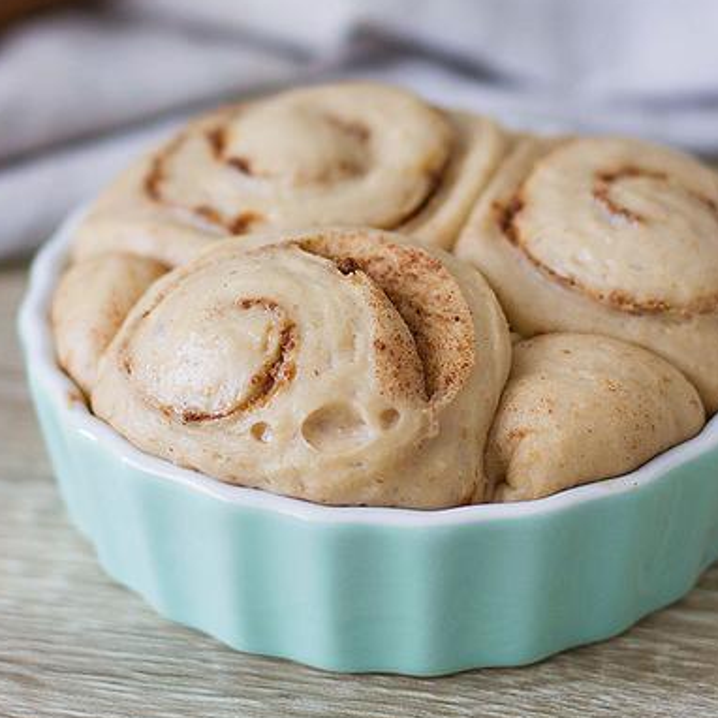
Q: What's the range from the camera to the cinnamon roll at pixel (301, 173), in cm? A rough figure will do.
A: 43 cm
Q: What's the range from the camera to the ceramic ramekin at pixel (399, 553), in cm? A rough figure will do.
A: 38 cm
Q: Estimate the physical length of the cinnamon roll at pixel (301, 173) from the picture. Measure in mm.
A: 80 mm
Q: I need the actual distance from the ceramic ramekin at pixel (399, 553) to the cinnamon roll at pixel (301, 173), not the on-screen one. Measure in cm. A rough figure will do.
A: 9 cm
